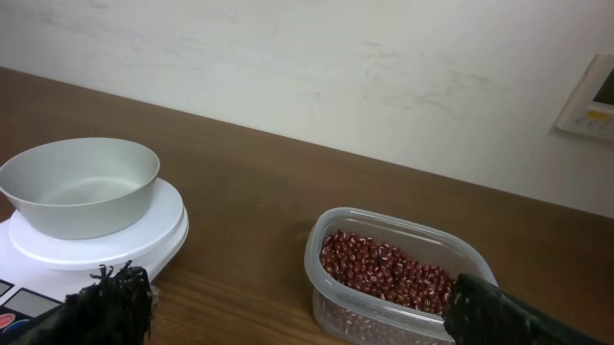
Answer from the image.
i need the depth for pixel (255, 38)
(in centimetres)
56.7 cm.
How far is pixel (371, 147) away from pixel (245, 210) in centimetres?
31.4 cm.
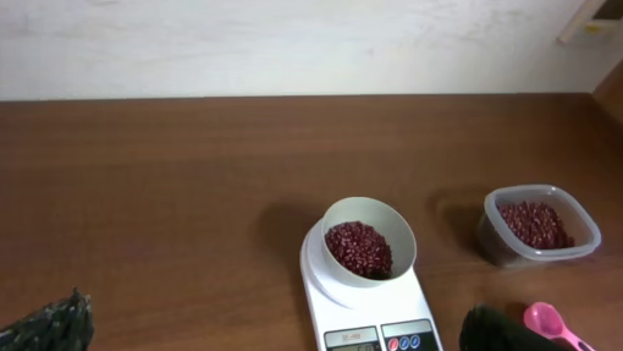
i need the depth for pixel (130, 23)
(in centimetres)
57.6 cm.
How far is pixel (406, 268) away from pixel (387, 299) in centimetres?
5.4 cm.
